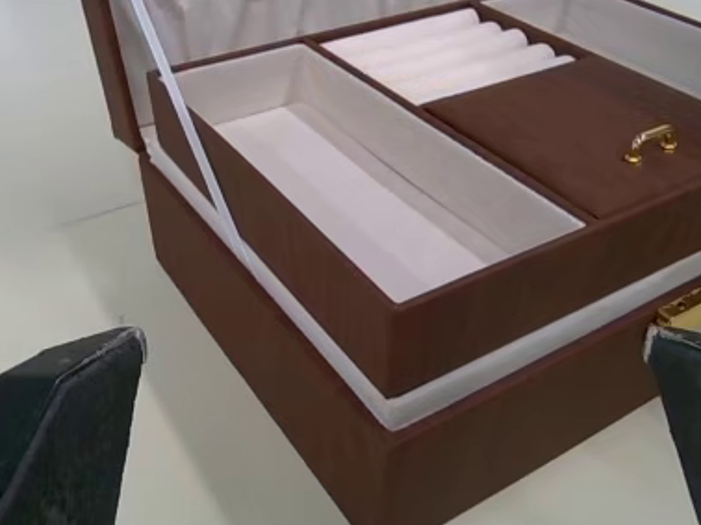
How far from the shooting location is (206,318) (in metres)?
0.276

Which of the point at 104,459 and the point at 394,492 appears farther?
the point at 394,492

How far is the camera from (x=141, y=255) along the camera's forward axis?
32.4cm

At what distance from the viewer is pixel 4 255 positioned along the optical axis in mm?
327

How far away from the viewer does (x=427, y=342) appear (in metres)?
0.172

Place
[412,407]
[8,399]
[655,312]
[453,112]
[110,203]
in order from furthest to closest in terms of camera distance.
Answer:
[110,203], [453,112], [655,312], [412,407], [8,399]

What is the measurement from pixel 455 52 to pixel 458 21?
0.096 feet

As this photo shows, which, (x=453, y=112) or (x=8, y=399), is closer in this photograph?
(x=8, y=399)

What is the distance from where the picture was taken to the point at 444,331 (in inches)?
6.82

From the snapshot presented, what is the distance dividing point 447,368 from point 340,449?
0.138 feet

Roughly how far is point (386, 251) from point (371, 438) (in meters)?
0.071

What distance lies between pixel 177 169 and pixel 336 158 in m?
0.059

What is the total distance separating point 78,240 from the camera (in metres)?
0.336

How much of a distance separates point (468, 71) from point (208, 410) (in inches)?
6.54

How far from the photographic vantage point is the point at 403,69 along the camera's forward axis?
11.63 inches

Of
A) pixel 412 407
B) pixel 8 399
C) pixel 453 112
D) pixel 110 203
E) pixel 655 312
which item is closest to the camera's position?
pixel 8 399

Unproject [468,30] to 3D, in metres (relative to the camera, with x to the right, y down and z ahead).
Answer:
(0.051, -0.101, 0.322)

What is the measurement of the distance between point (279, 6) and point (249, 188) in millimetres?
140

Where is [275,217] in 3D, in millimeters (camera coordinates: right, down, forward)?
(-21, -12, 203)

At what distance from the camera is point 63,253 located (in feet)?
1.077

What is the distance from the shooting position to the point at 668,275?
215 mm

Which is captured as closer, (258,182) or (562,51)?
(258,182)

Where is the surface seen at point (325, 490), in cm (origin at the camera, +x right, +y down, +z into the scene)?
(-0.8, 6.9, 22.2)
